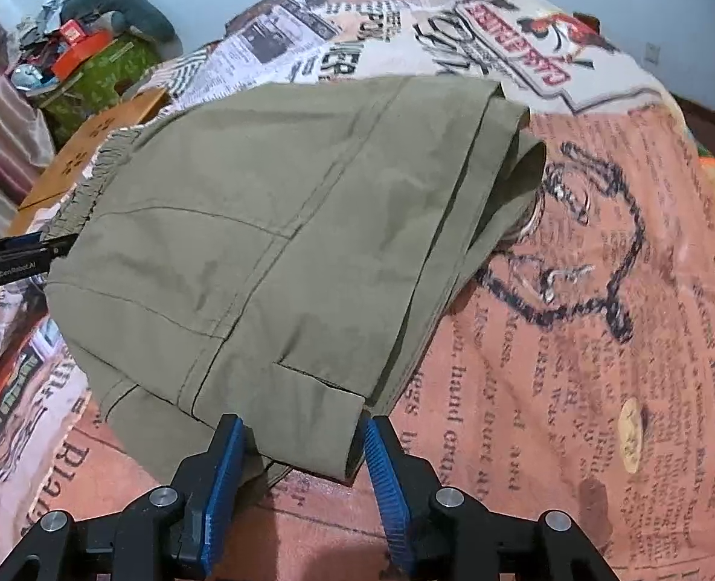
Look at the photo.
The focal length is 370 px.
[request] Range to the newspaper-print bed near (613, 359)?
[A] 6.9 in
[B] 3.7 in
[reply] A
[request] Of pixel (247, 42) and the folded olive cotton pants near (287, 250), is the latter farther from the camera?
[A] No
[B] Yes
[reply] A
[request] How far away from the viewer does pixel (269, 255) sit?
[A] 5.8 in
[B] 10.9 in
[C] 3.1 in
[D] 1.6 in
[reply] A
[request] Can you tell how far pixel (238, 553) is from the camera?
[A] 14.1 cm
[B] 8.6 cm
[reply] B
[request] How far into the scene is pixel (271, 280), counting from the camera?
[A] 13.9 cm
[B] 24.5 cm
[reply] A
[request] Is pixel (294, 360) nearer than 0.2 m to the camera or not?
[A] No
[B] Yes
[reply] B
